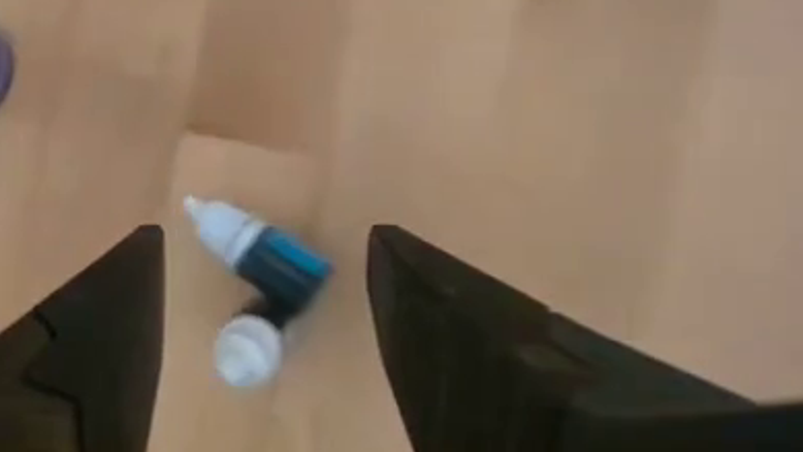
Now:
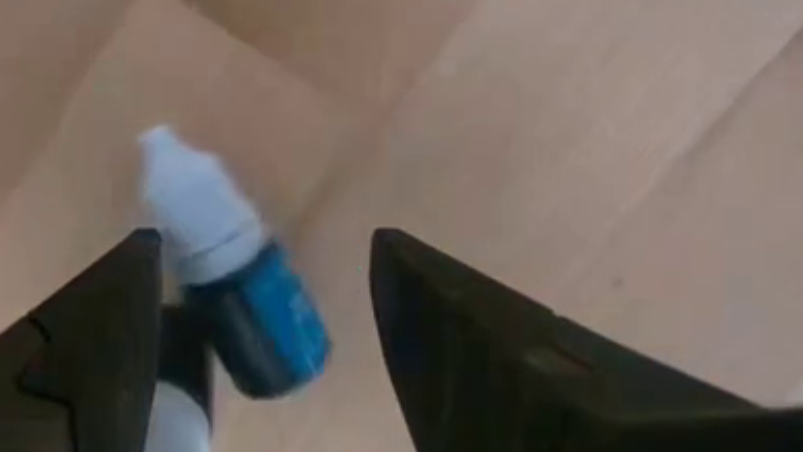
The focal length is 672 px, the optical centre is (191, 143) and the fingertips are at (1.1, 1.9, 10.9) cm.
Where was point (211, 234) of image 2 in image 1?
[230, 233]
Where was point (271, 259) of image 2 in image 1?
[268, 236]
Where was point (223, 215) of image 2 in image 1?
[233, 221]
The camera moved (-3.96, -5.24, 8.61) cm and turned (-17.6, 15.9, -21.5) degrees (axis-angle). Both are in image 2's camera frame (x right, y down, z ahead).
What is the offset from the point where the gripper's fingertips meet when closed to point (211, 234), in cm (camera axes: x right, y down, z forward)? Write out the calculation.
In image 1: (230, 233)
Lens distortion: small
With the camera's turn undone = (230, 233) rotated by (17.6, -15.9, 21.5) degrees = (46, 0)
Disparity in y = 0 − 234 = -234 px
Pixels from centre = 0 − 143 = -143 px
Depth = (focal length × move down − pixels from centre × move ahead) ÷ disparity = (672 × (-5.24) − (-143) × 8.61) ÷ (-234) = (-3521.28 − (-1231.23)) ÷ (-234) = -2290.05 ÷ (-234) = 9.8 cm
Right of the camera = (x − centre x) × depth ÷ focal length = (211 − 191) × 9.8 ÷ 672 = 0.3 cm
Down from the camera = (y − centre y) × depth ÷ focal length = (234 − 143) × 9.8 ÷ 672 = 1.3 cm
From the fingertips = (right, down, depth) − fingertips = (0.3, 1.3, 9.8) − (1.1, 1.9, 10.9) = (-0.8, -0.6, -1.1) cm
Between the fingers? yes
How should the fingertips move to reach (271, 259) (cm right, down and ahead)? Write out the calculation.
In image 1: (268, 236)
Lens distortion: small
With the camera's turn undone = (268, 236) rotated by (17.6, -15.9, 21.5) degrees = (82, 18)
Disparity in y = 18 − 259 = -241 px
Pixels from centre = 18 − 143 = -125 px
Depth = (focal length × move down − pixels from centre × move ahead) ÷ disparity = (672 × (-5.24) − (-125) × 8.61) ÷ (-241) = (-3521.28 − (-1076.25)) ÷ (-241) = -2445.03 ÷ (-241) = 10.1 cm
Right of the camera = (x − centre x) × depth ÷ focal length = (271 − 191) × 10.1 ÷ 672 = 1.2 cm
Down from the camera = (y − centre y) × depth ÷ focal length = (259 − 143) × 10.1 ÷ 672 = 1.7 cm
From the fingertips = (right, down, depth) − fingertips = (1.2, 1.7, 10.1) − (1.1, 1.9, 10.9) = (0.1, -0.2, -0.8) cm
Between the fingers? yes
